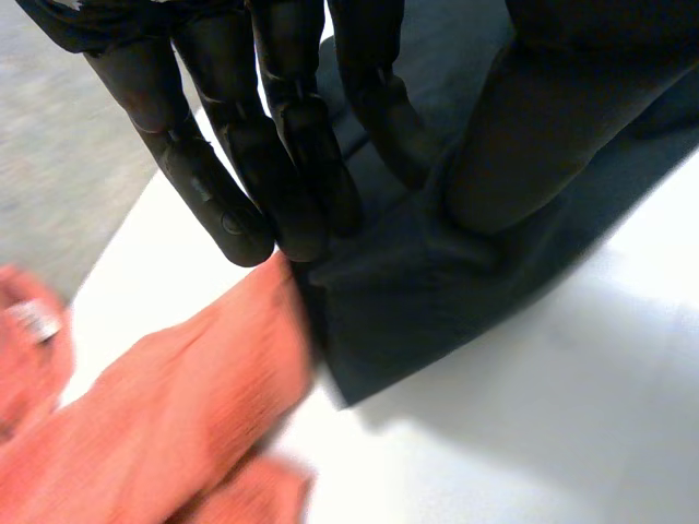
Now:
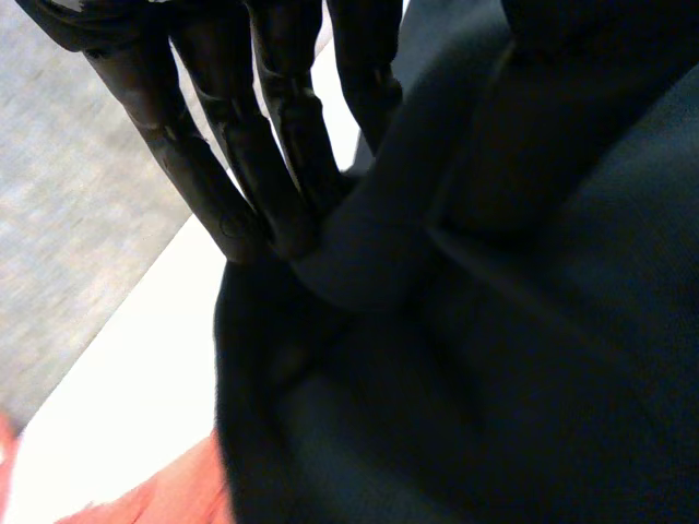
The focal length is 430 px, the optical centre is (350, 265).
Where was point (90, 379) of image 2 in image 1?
[125, 258]
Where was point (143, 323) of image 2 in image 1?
[168, 208]
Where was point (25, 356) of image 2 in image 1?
[62, 242]
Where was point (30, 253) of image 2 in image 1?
[52, 147]
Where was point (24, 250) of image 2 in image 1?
[46, 144]
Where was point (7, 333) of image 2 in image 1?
[43, 221]
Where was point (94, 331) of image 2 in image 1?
[118, 221]
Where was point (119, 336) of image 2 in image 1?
[146, 222]
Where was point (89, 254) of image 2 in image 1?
[105, 149]
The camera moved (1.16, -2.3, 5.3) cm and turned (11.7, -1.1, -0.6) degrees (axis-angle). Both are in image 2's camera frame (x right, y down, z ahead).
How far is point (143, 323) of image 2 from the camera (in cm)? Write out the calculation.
Same point in image 1: (168, 208)
Lens distortion: small
Without the rotation = (168, 208) rotated by (-11.7, 1.1, 0.6) degrees = (179, 294)
Parallax in x = 179 - 143 = 36 px
Pixels from centre = 179 - 350 = -171 px
Depth = (focal length * move right - pixels from centre * move ahead) / parallax = (430 * 1.16 - (-171) * 5.3) / 36 = (498.8 - (-906.3)) / 36 = 1405.1 / 36 = 39.0 cm
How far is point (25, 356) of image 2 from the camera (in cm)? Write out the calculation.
Same point in image 1: (62, 242)
Lens distortion: small
Without the rotation = (62, 242) rotated by (-11.7, 1.1, 0.6) degrees = (71, 327)
Parallax in x = 71 - 25 = 46 px
Pixels from centre = 71 - 350 = -279 px
Depth = (focal length * move right - pixels from centre * move ahead) / parallax = (430 * 1.16 - (-279) * 5.3) / 46 = (498.8 - (-1478.7)) / 46 = 1977.5 / 46 = 43.0 cm
